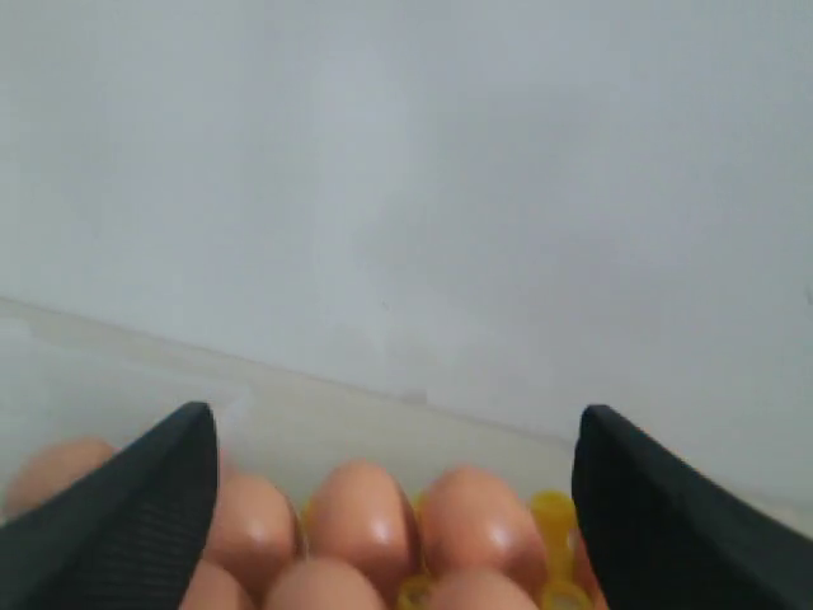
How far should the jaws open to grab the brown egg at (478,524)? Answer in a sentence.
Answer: For the brown egg at (478,524), the width is 4.3 cm.
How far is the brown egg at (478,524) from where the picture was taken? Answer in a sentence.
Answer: The camera is separated from the brown egg at (478,524) by 21.6 cm.
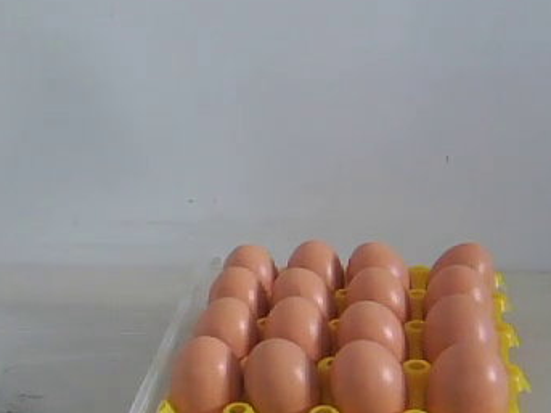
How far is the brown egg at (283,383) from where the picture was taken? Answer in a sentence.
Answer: The camera is separated from the brown egg at (283,383) by 42.4 cm.
